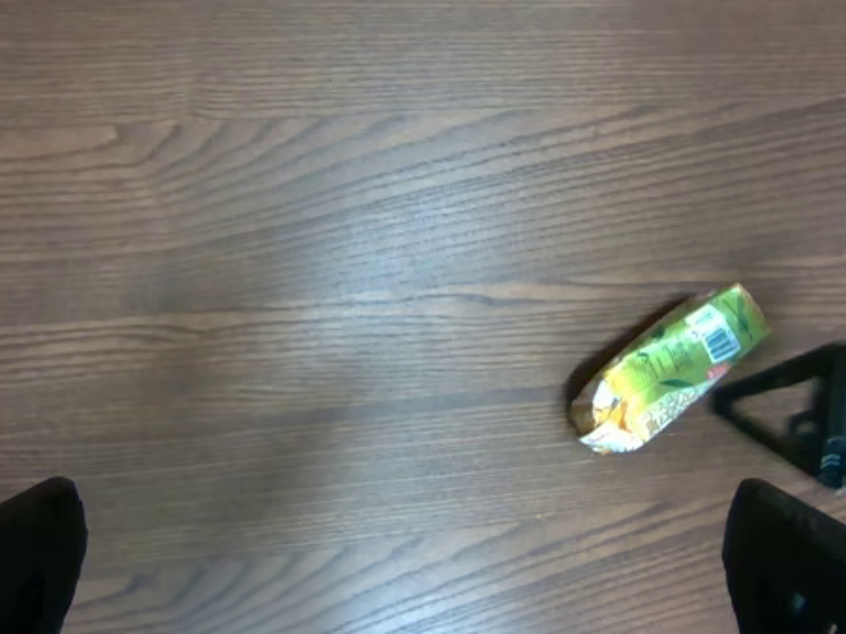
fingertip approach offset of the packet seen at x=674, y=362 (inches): 10
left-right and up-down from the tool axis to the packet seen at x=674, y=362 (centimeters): 18 right, 14 down
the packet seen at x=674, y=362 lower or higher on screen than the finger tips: higher
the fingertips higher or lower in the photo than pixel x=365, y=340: lower
